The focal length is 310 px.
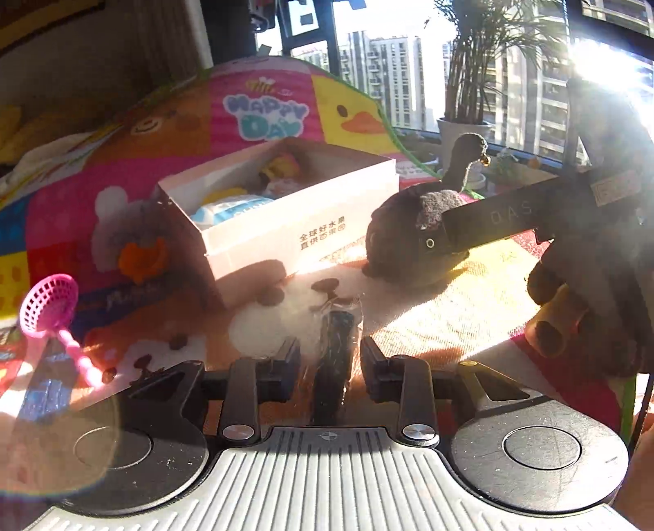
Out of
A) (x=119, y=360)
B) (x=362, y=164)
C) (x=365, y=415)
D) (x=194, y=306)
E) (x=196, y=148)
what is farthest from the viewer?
(x=196, y=148)

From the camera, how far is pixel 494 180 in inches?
61.17

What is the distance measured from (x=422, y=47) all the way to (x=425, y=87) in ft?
1.125

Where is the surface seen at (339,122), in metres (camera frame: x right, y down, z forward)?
(0.024, -0.265, 0.509)

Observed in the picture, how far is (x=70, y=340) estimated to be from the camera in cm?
18.3

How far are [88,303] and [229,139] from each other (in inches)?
11.64

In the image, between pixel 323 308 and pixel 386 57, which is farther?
pixel 386 57

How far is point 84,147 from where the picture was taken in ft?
1.320

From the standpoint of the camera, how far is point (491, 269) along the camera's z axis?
23.2 cm

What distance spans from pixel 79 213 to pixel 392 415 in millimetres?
419

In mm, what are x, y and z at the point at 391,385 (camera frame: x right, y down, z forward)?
(21, 38, 92)

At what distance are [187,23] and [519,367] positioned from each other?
90.7 cm

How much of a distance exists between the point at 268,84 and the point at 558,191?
1.605 feet

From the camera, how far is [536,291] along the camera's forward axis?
16.0 centimetres

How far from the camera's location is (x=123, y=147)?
33.4 cm

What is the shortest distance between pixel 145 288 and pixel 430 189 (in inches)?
10.63

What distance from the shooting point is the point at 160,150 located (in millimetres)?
353

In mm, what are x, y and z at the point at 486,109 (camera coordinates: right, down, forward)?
(908, -902, 1388)

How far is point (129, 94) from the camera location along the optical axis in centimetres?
80.2

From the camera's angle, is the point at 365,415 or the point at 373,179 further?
the point at 373,179

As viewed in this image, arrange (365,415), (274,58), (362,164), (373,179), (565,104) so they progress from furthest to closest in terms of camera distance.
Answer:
(565,104) → (274,58) → (362,164) → (373,179) → (365,415)

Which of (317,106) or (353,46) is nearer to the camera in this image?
(317,106)

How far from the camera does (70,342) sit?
0.595 feet
